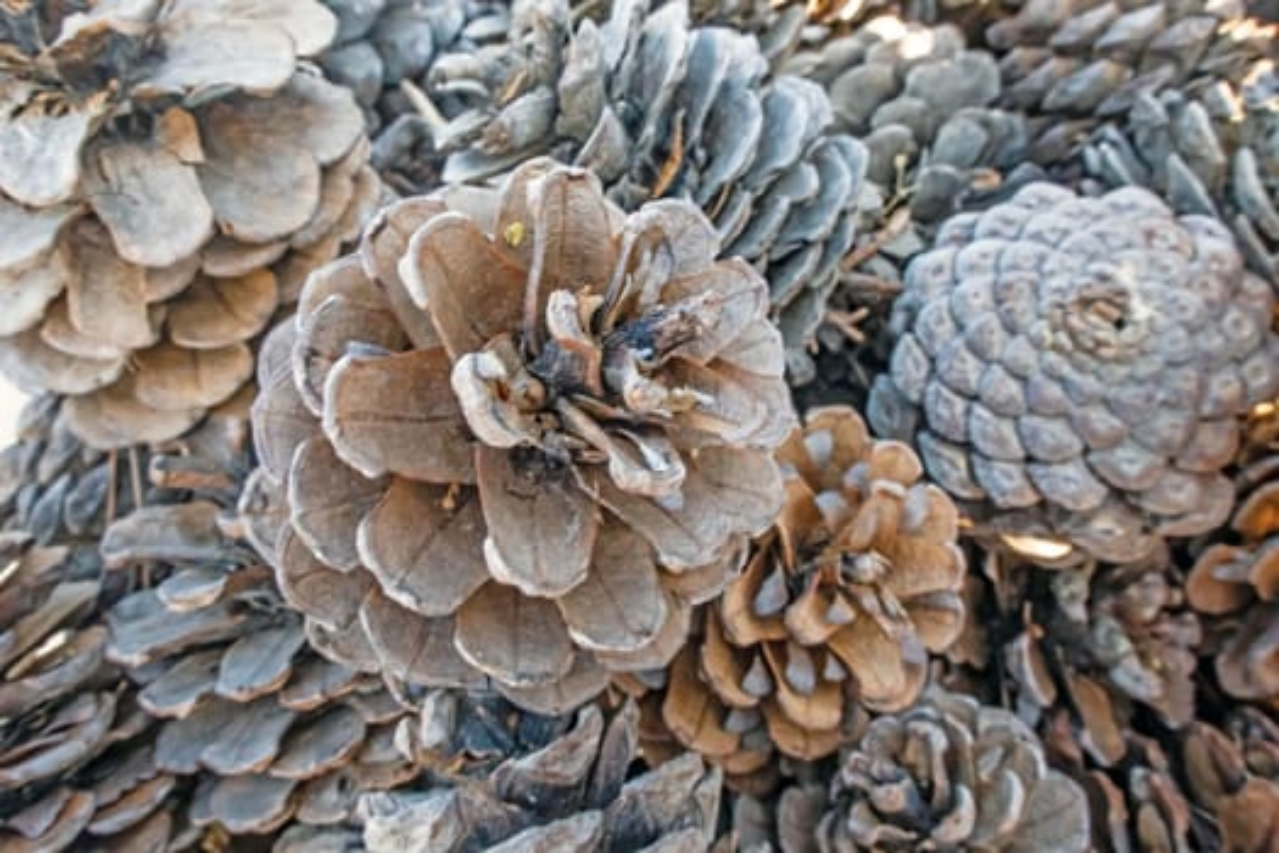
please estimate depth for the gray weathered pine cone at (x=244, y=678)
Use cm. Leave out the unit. 28.9
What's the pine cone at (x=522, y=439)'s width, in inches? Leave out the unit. 3.2
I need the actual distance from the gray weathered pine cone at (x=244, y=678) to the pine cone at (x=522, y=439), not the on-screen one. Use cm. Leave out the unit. 8.3
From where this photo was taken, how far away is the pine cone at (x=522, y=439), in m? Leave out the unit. 0.236
